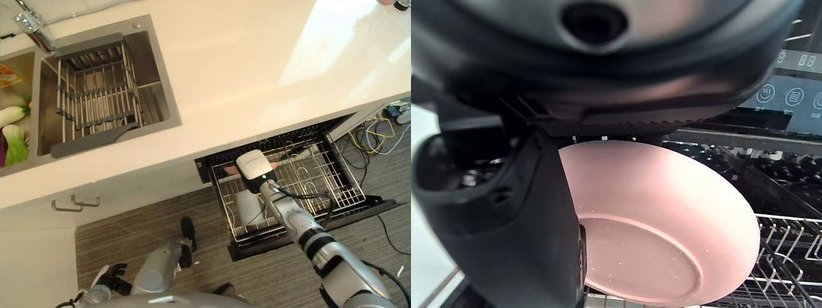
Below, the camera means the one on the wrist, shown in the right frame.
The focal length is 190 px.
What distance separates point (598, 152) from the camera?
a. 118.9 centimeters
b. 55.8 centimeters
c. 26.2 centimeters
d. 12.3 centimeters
d. 12.3 centimeters
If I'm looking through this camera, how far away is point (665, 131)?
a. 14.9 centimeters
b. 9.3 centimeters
a. 14.9 centimeters
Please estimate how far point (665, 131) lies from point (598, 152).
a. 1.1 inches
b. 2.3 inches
b. 2.3 inches
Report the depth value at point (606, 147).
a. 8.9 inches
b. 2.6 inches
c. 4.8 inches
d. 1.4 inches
c. 4.8 inches
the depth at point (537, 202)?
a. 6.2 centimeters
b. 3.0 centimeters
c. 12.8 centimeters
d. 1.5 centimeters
a. 6.2 centimeters
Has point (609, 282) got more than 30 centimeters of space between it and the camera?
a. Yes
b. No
b. No
